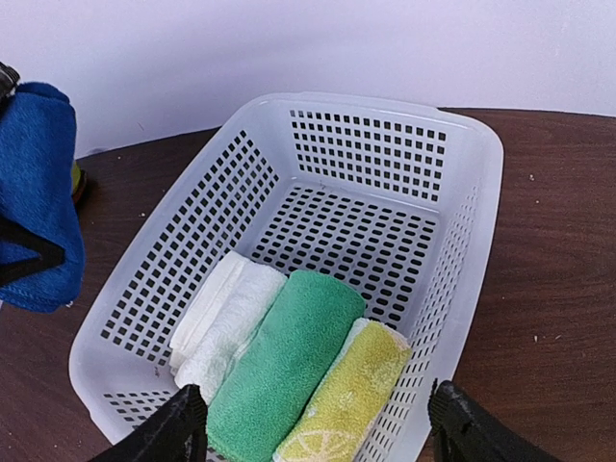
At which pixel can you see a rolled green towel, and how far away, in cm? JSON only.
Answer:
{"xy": [289, 365], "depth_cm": 20.5}

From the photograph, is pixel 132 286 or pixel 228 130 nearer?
pixel 132 286

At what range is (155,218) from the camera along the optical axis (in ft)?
0.868

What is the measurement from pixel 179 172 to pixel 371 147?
1.016 feet

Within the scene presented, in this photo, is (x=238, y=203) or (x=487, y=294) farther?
(x=238, y=203)

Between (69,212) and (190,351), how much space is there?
17.0 cm

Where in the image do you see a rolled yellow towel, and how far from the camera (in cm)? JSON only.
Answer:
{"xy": [352, 404], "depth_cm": 18.7}

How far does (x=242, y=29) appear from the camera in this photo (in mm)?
366

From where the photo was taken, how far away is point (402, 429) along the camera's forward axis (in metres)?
0.144

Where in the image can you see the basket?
(463, 231)

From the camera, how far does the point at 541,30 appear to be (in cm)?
27.8

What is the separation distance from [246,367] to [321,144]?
23.0 cm

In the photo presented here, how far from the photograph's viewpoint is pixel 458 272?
0.186 metres

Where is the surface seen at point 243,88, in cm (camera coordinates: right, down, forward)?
(-10.4, -21.0, 44.8)

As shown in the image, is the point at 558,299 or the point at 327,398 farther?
the point at 558,299

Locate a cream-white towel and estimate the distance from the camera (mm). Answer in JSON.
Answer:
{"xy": [225, 322], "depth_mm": 252}

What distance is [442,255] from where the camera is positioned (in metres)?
0.268

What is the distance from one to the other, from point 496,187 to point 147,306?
0.305 metres

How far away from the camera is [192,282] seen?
11.80 inches

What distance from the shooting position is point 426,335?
20.0 cm

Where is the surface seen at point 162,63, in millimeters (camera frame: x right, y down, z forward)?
(-230, -254, 419)
